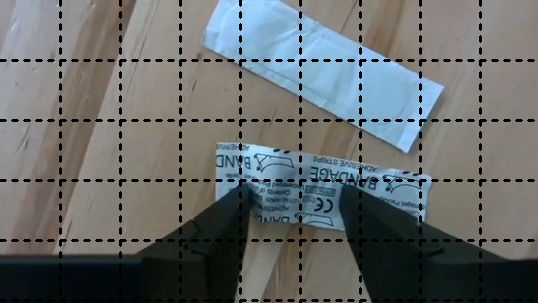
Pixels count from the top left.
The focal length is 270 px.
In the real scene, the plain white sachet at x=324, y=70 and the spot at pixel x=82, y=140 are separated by 10.4 centimeters, point to point.
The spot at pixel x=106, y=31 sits 10.8 centimeters from the camera.
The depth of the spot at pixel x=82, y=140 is 11.5 centimeters.
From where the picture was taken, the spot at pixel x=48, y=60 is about 11.1 centimeters away.
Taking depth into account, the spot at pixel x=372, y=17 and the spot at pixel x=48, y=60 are 13.1 centimeters apart.
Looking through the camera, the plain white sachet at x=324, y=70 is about 10.5 centimeters away.
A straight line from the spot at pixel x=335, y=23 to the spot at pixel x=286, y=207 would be 7.2 centimeters long.
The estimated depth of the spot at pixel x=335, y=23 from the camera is 10.3 centimeters.
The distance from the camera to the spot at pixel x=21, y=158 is 11.8 centimeters.
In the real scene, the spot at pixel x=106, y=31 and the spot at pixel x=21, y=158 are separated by 6.8 centimeters, point to point.
